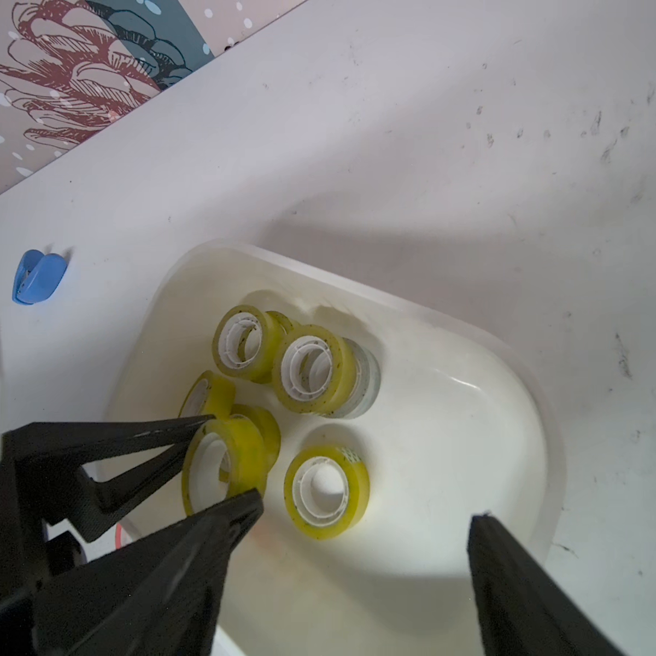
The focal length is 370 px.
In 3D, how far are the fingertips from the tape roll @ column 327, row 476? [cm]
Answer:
roughly 14.4 cm
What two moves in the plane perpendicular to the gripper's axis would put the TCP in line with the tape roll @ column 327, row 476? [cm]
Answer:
1.2 cm left and 9.7 cm down
